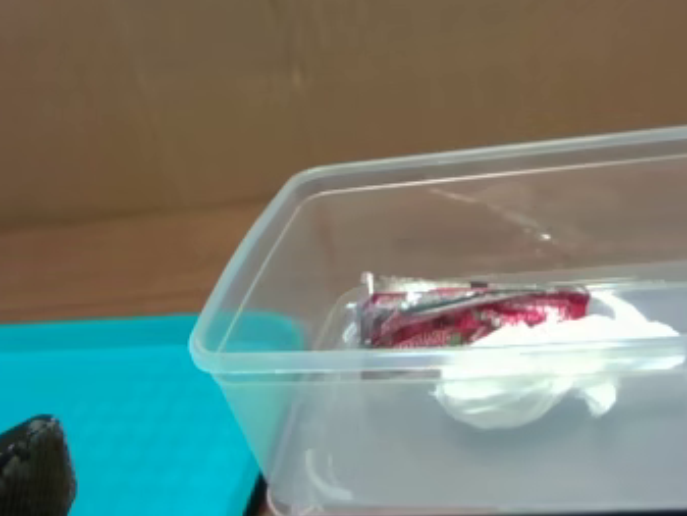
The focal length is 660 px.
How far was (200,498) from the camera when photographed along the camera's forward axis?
34.5 centimetres

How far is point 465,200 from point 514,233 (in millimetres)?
40

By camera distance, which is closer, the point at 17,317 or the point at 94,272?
the point at 17,317

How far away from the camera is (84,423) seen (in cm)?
41.8

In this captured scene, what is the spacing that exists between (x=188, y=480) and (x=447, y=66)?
39.3 centimetres

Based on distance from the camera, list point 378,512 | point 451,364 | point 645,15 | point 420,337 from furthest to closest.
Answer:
1. point 645,15
2. point 420,337
3. point 378,512
4. point 451,364

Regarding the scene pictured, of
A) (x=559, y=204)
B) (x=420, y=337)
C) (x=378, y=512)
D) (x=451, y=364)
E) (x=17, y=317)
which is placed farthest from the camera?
(x=17, y=317)

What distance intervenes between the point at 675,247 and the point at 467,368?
0.760ft

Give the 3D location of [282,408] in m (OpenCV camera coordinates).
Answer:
(-0.024, 0.060, 0.274)

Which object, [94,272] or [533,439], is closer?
[533,439]

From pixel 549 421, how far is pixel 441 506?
6.2 centimetres

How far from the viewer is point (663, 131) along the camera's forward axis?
14.26 inches

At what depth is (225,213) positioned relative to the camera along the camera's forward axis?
0.661m

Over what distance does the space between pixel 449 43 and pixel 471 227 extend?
0.721 feet

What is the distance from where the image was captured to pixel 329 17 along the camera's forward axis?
0.562 m

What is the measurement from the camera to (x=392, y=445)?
27.8cm

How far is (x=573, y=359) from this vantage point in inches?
9.00

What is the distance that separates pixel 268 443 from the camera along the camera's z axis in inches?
11.50

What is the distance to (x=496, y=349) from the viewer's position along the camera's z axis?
0.236 meters

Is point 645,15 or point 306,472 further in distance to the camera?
point 645,15

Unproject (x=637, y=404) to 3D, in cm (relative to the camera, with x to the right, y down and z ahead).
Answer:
(11.0, 5.5, 24.4)

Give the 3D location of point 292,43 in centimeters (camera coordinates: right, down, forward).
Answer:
(-4.5, -19.1, 58.0)

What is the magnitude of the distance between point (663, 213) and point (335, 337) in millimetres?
215
